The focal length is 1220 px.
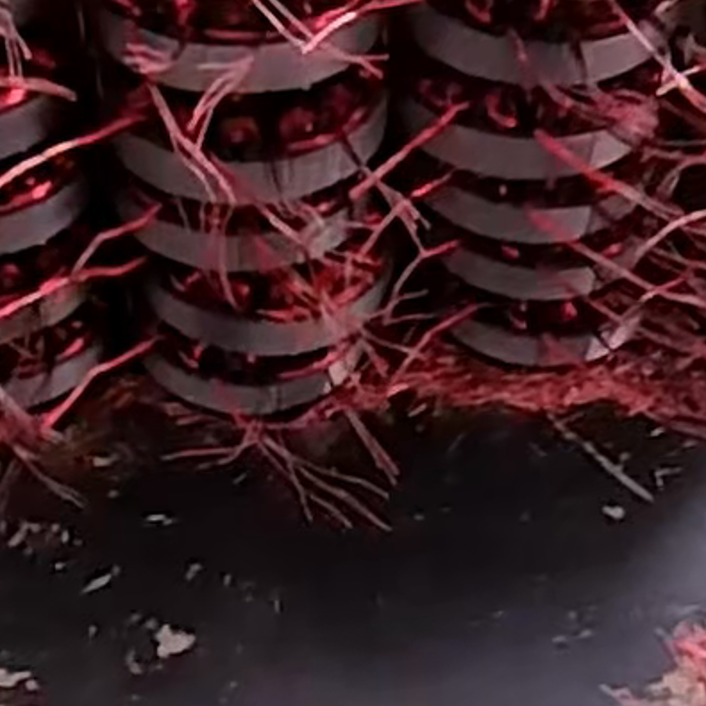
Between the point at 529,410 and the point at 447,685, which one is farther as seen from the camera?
the point at 529,410

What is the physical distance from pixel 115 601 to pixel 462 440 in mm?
135

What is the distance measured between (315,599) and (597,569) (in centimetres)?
9.6

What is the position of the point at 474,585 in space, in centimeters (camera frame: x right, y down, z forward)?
(4.0, 7.7, 40.4)

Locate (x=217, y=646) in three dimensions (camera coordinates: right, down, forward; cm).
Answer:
(-4.3, 9.3, 38.4)

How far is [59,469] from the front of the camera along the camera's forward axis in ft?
1.361

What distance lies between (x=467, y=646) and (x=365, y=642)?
3.3 centimetres

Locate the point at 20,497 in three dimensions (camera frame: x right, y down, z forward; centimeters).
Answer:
(-11.2, 4.9, 40.8)

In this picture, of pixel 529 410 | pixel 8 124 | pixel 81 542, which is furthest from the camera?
pixel 529 410

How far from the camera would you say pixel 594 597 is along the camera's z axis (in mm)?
406

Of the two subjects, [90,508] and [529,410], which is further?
[529,410]

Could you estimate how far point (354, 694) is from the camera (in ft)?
1.238

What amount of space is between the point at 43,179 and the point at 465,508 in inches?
6.99

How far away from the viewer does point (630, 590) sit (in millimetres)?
410

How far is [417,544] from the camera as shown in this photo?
0.410m

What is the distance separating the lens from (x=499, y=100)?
36.5 cm

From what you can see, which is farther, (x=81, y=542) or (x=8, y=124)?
(x=81, y=542)

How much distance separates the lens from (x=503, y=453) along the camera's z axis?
0.437 m

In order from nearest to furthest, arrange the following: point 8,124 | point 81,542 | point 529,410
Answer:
point 8,124, point 81,542, point 529,410

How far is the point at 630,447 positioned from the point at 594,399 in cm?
2.3

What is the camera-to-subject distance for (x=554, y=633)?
0.397 meters

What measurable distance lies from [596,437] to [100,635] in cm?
18.8

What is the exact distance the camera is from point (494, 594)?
403 mm
